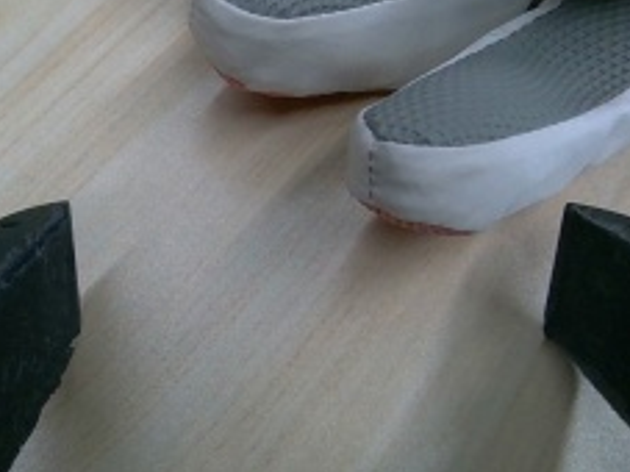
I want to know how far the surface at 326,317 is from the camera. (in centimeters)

The camera is 10.6 cm from the surface at 326,317.

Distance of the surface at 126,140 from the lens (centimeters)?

Depth: 11.7 cm.

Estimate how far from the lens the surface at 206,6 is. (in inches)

I'd estimate 3.9 in.

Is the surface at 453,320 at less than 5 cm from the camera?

No

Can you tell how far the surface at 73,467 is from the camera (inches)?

The surface at 73,467 sits about 3.6 in away.

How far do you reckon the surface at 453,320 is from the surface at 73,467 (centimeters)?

Around 6.7 cm.

